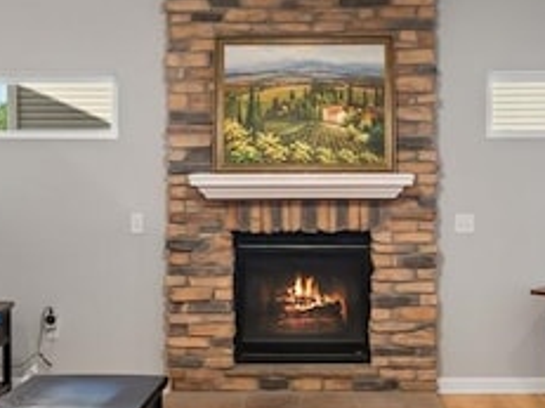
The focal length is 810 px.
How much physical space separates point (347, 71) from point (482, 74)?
88 cm

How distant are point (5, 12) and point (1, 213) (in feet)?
4.31

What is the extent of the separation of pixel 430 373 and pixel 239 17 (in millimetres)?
2622

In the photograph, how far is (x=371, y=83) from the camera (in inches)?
204

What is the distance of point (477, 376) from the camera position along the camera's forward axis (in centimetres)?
524

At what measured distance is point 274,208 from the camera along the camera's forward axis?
524cm

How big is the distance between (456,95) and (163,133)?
1928mm

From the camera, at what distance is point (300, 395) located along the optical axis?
5184 mm

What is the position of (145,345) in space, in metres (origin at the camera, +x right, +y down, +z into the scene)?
(-0.83, 0.93, 5.34)

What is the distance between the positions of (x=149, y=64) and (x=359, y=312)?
2129mm

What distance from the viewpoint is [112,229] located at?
210 inches

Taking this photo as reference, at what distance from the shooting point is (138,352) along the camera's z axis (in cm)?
534

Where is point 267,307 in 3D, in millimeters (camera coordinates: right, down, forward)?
(-27, 685, 5338)

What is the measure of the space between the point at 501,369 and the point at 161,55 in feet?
9.92

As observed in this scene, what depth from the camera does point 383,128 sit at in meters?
5.19

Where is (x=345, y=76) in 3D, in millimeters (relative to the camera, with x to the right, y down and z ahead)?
(477, -826, 5194)

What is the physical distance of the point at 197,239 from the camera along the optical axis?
528 cm

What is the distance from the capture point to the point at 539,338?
17.1 feet
